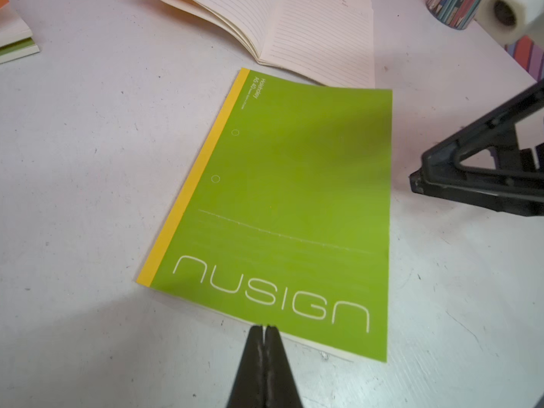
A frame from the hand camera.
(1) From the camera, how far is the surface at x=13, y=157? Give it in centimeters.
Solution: It's about 16.4 centimeters away.
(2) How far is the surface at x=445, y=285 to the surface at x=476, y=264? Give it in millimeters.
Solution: About 46 millimeters, straight-line.
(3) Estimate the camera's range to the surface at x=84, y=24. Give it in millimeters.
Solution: 227 millimeters.
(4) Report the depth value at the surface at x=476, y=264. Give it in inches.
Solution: Roughly 9.4 inches from the viewpoint.
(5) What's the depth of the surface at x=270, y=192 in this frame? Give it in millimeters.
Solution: About 209 millimeters from the camera.
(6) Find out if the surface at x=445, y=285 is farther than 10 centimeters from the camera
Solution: yes
